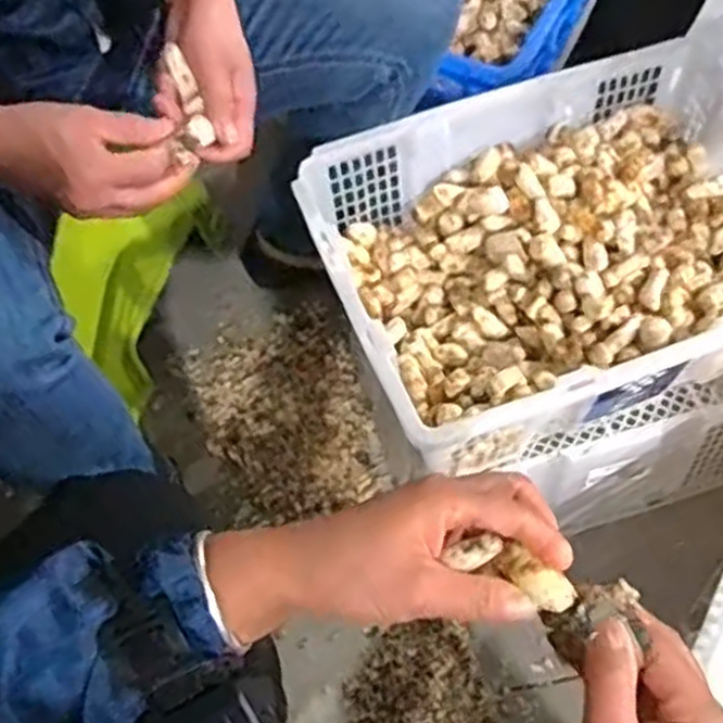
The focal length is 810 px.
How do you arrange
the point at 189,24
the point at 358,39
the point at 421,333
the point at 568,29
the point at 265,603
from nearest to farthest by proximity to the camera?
the point at 265,603 < the point at 189,24 < the point at 358,39 < the point at 421,333 < the point at 568,29

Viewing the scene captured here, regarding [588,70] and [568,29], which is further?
[568,29]

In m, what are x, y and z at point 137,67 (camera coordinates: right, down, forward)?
(-0.208, -0.273, 0.831)

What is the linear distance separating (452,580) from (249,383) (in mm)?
758

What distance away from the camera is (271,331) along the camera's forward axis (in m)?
1.15

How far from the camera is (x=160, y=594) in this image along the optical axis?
1.231 ft

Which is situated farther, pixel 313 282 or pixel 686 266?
pixel 313 282

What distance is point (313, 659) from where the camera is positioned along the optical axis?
908mm

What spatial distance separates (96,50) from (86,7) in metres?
0.04

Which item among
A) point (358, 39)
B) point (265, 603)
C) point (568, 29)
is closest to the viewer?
point (265, 603)

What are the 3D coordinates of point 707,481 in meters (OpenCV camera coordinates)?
(0.435, 0.150, 0.975)

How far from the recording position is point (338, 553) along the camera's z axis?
1.199ft

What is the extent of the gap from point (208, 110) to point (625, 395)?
0.47 metres

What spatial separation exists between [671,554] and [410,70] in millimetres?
649

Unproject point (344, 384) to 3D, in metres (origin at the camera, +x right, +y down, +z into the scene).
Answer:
(-0.020, 0.033, 1.075)

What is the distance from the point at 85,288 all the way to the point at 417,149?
0.40 metres

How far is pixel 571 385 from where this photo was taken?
69.8cm

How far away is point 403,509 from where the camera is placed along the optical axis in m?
0.37

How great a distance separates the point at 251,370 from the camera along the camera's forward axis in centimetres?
111.4

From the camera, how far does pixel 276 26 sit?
801mm

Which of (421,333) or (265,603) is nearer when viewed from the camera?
(265,603)

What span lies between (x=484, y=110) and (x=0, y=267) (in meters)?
0.53

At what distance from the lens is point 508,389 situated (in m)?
0.77
